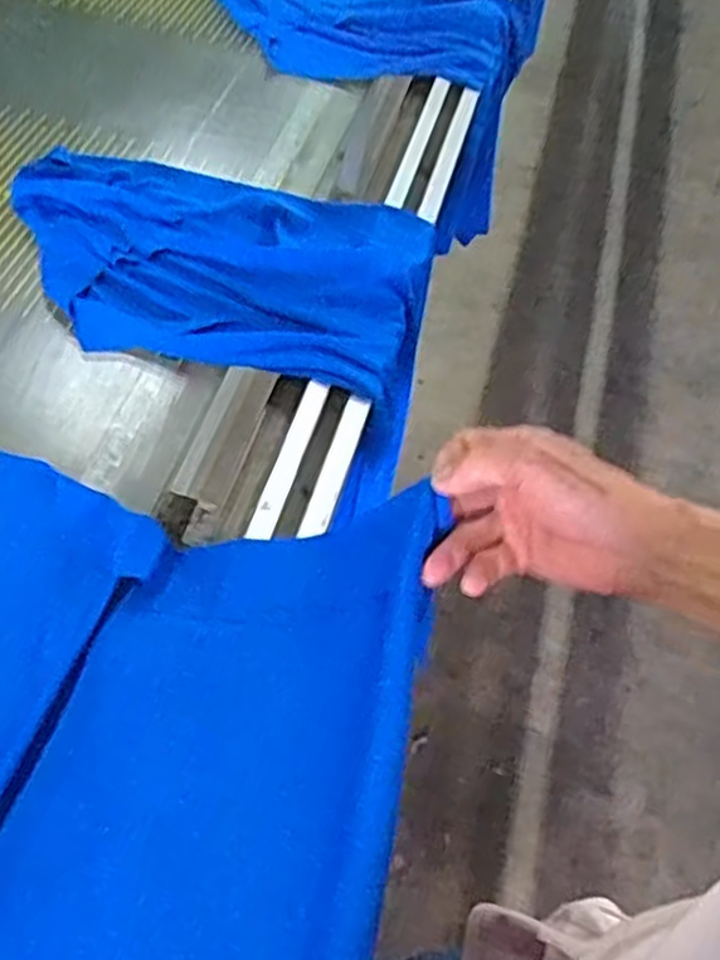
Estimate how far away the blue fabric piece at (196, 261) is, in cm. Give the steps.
Endpoints: (14, 212), (428, 283)
Physical span ≈ 36.6 cm
Span in pixels = √((428 − 14)² + (283 − 212)²) = 420 px
Focal length ≈ 890 px
Depth = focal length × physical span / span in pixels = 890 × 36.6 / 420 = 77.6 cm
